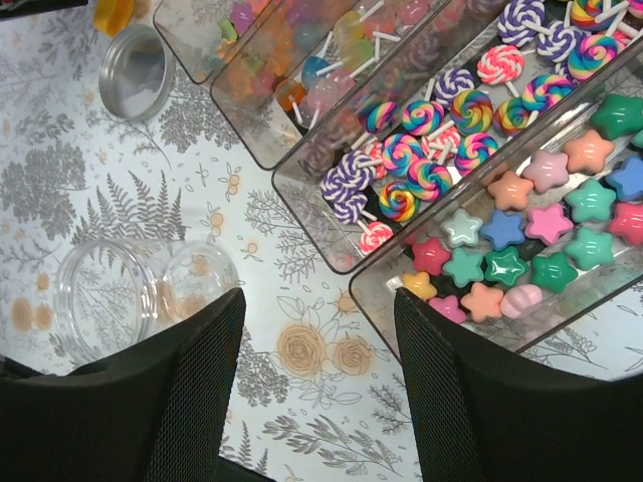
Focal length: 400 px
Operator: How much further from the camera does the surface at (93, 217) appear to be than the surface at (452, 296)?
(A) 149 millimetres (B) 80 millimetres
Robot: A
Operator: Tell me the distance from the camera to the surface at (288, 114).
(A) 1014 millimetres (B) 1853 millimetres (C) 555 millimetres (D) 304 millimetres
Robot: D
Operator: Depth to the surface at (520, 172), please.
(A) 414 millimetres (B) 236 millimetres
Robot: B
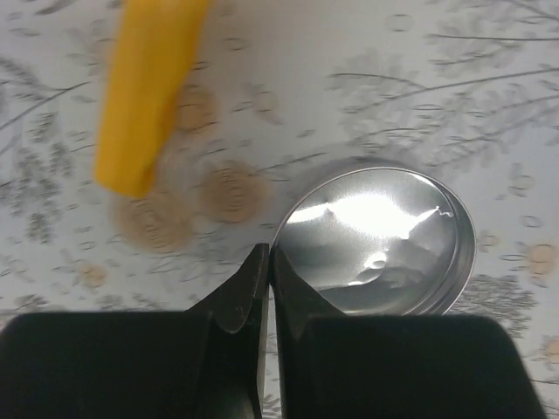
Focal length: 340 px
Operator: Tell me the distance from the camera to the surface at (540, 300).
(A) 239 millimetres (B) 162 millimetres
Robot: B
Operator: Depth to the surface at (368, 147), please.
(A) 139 millimetres (B) 210 millimetres
Robot: A
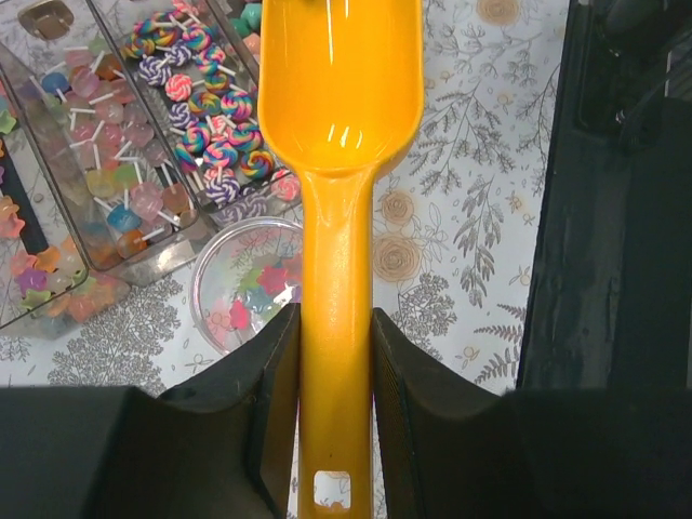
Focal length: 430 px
Operator: Tell me the distance from the camera to the surface at (567, 18).
(A) 387 millimetres (B) 777 millimetres
Robot: A
Operator: Depth to the surface at (229, 28), please.
(A) 147 millimetres (B) 311 millimetres (C) 662 millimetres
Robot: B
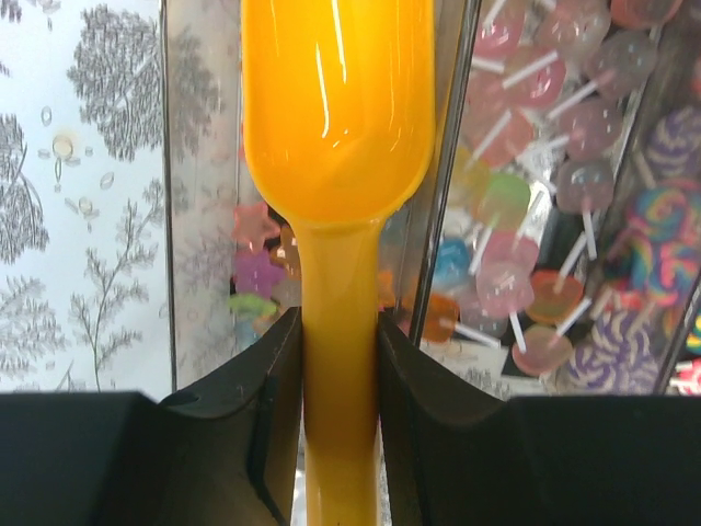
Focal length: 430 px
Operator: Tell me the distance from the camera to the surface at (398, 99).
(A) 118 millimetres (B) 255 millimetres
Robot: A
Operator: Depth to the surface at (507, 393), please.
(A) 139 millimetres (B) 206 millimetres
Robot: B
